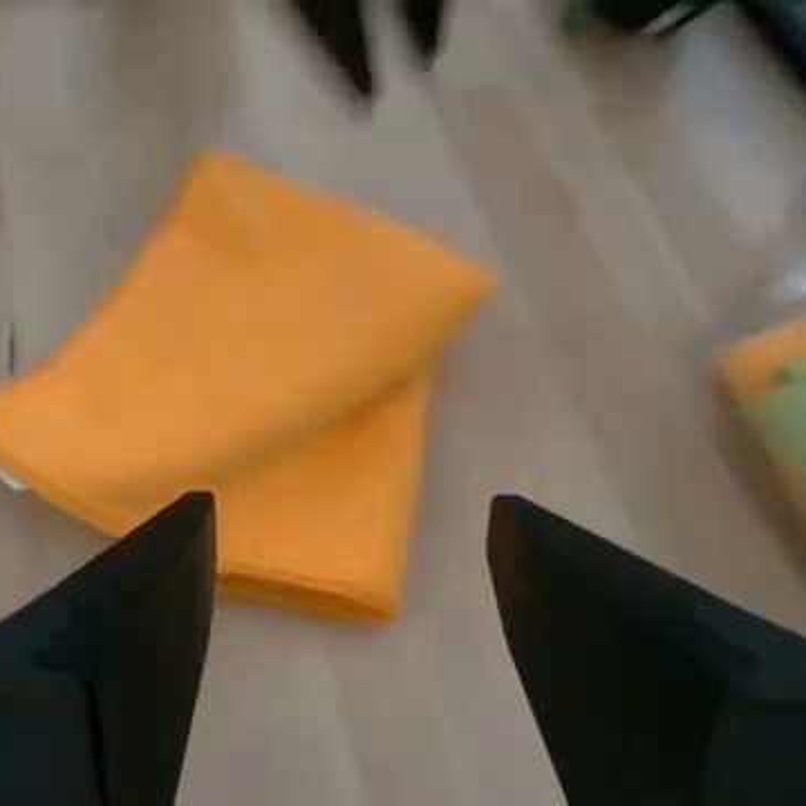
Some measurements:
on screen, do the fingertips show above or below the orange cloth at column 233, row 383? In the image, the fingertips are below the orange cloth at column 233, row 383.
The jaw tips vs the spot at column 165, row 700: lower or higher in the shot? In the shot, the jaw tips appear higher than the spot at column 165, row 700.
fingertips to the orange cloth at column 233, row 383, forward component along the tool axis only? 18.3 cm along the approach axis.
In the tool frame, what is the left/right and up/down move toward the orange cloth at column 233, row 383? The gripper should go 3.9 cm to the left and 4.0 cm down.
